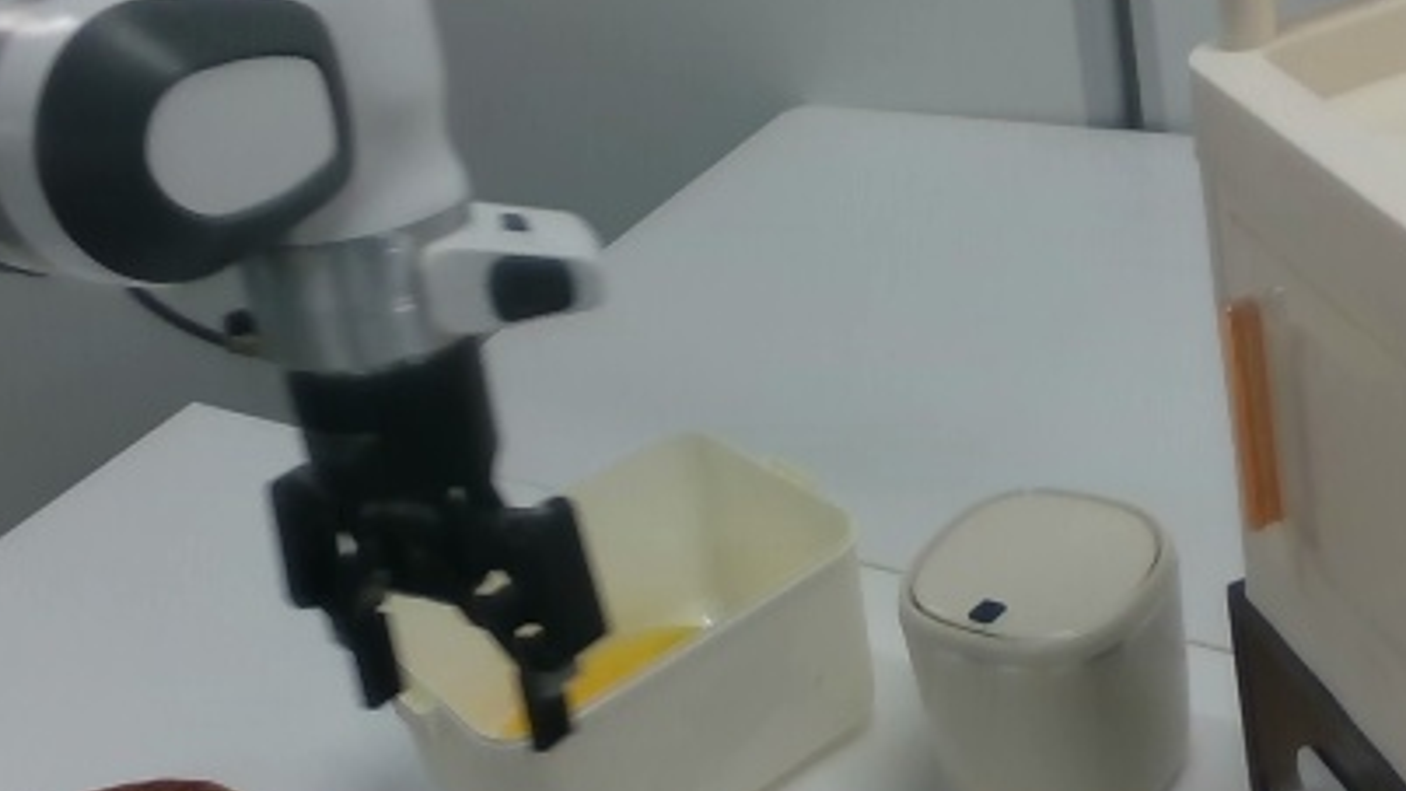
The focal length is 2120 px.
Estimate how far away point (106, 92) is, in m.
0.643
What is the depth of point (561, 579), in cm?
79.0
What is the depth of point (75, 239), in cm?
65.8
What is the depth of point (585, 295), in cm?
77.2
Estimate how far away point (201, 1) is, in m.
0.670
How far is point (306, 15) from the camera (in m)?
0.696
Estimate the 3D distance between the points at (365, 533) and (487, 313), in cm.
11.0
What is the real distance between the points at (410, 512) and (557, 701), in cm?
9.2
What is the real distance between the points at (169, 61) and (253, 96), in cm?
3.0
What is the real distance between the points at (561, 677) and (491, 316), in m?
0.147
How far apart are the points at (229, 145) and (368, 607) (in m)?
0.259
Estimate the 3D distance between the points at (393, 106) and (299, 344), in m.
0.092
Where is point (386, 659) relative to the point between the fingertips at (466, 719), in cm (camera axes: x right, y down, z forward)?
-3.6, -2.3, 2.1
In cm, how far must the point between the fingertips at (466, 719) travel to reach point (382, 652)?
4.9
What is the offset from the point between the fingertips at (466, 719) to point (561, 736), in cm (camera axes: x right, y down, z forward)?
4.1, 0.3, -3.6
